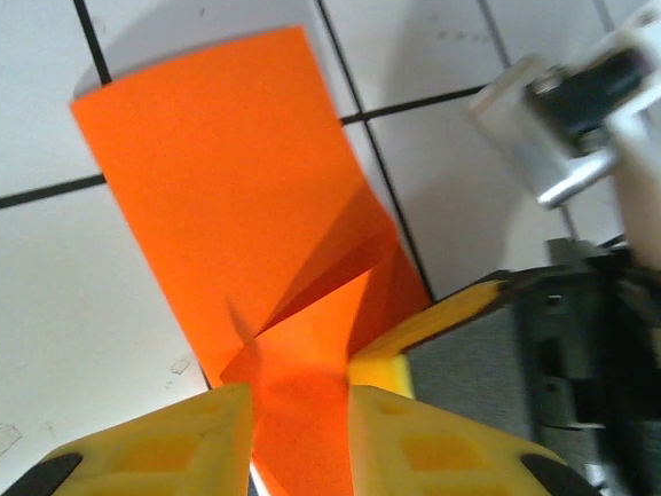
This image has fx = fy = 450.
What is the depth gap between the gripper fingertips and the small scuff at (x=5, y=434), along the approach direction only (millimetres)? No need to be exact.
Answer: 25
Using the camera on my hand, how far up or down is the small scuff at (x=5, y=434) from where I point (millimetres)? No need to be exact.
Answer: 38 down
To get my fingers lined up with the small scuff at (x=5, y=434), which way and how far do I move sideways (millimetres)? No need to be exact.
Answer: 87 left
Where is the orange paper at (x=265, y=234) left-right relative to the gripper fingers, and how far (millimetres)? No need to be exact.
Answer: 12 left
